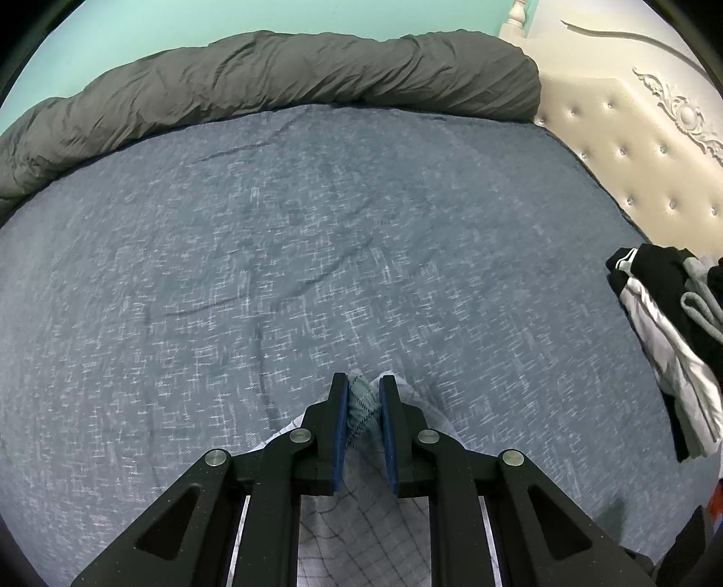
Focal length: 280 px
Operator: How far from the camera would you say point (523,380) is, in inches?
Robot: 8.0
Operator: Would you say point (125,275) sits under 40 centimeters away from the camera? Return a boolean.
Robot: True
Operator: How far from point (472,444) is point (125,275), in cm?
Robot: 33.1
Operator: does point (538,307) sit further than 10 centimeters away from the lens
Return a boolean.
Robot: True
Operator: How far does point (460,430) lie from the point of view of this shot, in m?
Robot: 0.176
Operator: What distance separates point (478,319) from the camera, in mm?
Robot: 229
